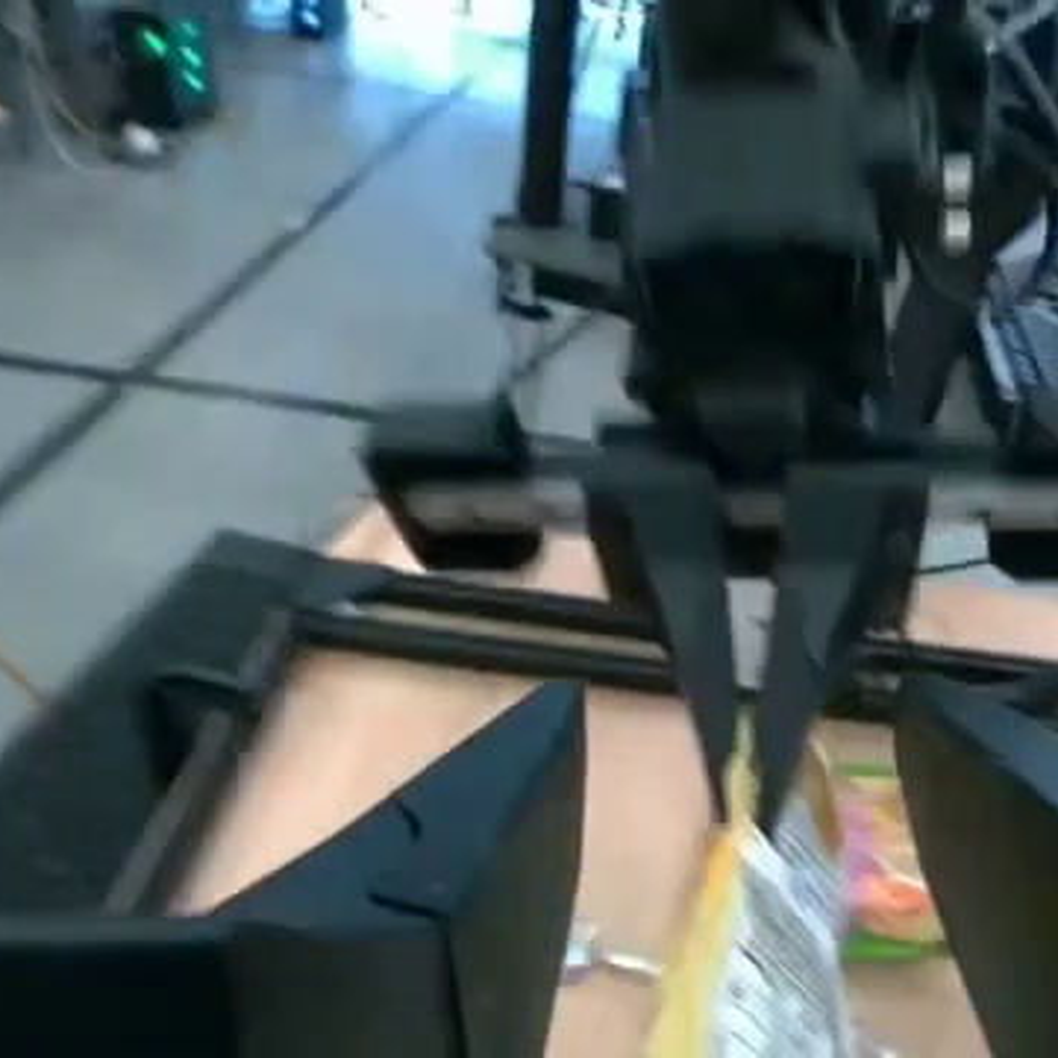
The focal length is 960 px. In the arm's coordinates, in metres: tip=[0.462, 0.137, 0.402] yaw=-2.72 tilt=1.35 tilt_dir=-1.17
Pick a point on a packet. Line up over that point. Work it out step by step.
Packet: pixel (771, 927)
Where the gripper would land: (675, 997)
Error right in the image ≈ 0.018 m
Error up in the image ≈ 0.020 m
Image right, in the arm's axes = (cos(yaw), sin(yaw)) = (cos(-2.72), sin(-2.72)) = (-0.912, -0.409)
Image up, in the arm's axes = (-sin(yaw), cos(yaw)) = (0.409, -0.912)
Move = error right × image right + error up × image up = 0.018 × (-0.912, -0.409) + 0.020 × (0.409, -0.912) = (-0.008, -0.026) m
New position = tip + move = (0.462, 0.137) + (-0.008, -0.026) = (0.454, 0.111) m
Distance to move = √((-0.008)² + (-0.026)²) = 0.027 m
Lined up to begin with (within 0.02 m)? 0.027 ≥ 0.02, so no
